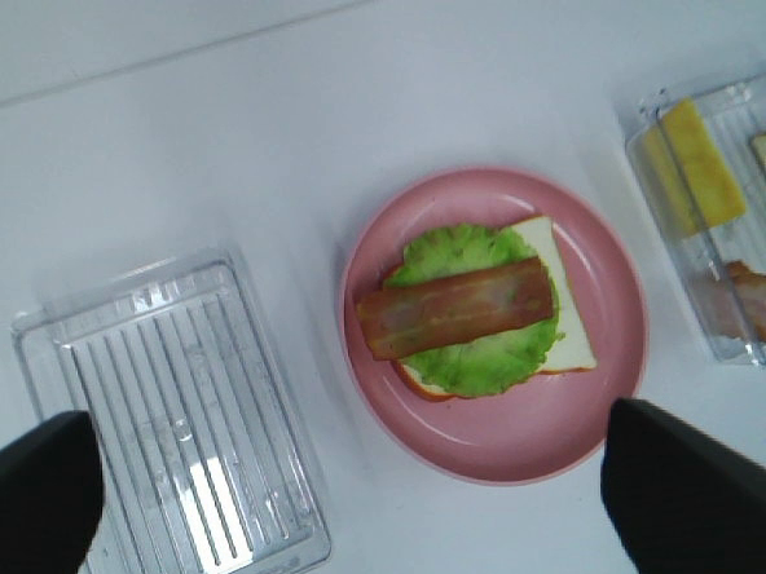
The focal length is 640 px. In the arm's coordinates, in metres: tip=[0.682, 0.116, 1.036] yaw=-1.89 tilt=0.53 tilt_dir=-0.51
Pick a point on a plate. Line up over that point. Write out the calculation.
Plate: at (528, 433)
Spot straight below the gripper: (286, 400)
Error right in the image: about 0.164 m
Error up in the image: about -0.019 m
Image right, in the arm's axes = (cos(yaw), sin(yaw)) = (cos(-1.89), sin(-1.89)) = (-0.314, -0.949)
Image up, in the arm's axes = (-sin(yaw), cos(yaw)) = (0.949, -0.314)
Move = error right * image right + error up * image up = 0.164 * (-0.314, -0.949) + (-0.019) * (0.949, -0.314) = (-0.070, -0.150) m
Target = tip + move = (0.682, 0.116) + (-0.070, -0.150) = (0.612, -0.034) m
Length of the move = sqrt((-0.070)^2 + (-0.150)^2) = 0.166 m
Lined up before the move (within 0.02 m)? 0.166 >= 0.02, so no
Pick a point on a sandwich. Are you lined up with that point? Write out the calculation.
Sandwich: at (476, 316)
Spot straight below the gripper: (286, 400)
Error right in the image: about 0.119 m
Error up in the image: about 0.056 m
Image right, in the arm's axes = (cos(yaw), sin(yaw)) = (cos(-1.89), sin(-1.89)) = (-0.314, -0.949)
Image up, in the arm's axes = (-sin(yaw), cos(yaw)) = (0.949, -0.314)
Move = error right * image right + error up * image up = 0.119 * (-0.314, -0.949) + 0.056 * (0.949, -0.314) = (0.016, -0.131) m
Target = tip + move = (0.682, 0.116) + (0.016, -0.131) = (0.698, -0.015) m
Length of the move = sqrt(0.016^2 + (-0.131)^2) = 0.132 m
Lined up (within 0.02 m)? 0.132 >= 0.02, so no
